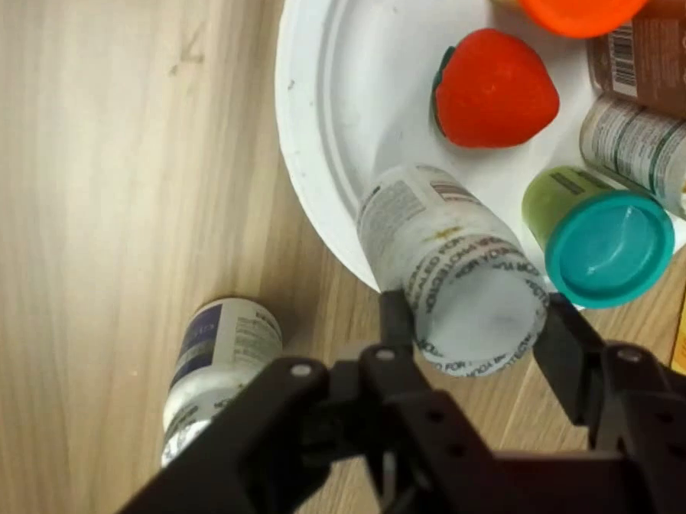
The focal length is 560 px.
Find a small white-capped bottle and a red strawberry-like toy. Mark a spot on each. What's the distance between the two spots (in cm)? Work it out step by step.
Small white-capped bottle: at (676, 156), depth: about 19.5 cm
Red strawberry-like toy: at (496, 92), depth: about 20.0 cm
Difference in the image plane: about 6.5 cm
Depth difference = 20.0 - 19.5 = 0.5 cm
Total distance = sqrt(difference in the image plane^2 + depth difference^2) = sqrt(6.5^2 + 0.5^2) = 6.5 cm
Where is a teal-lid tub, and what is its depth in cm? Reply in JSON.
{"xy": [607, 244], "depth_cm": 22.9}
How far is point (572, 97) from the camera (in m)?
0.25
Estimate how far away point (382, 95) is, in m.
0.24
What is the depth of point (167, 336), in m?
0.27
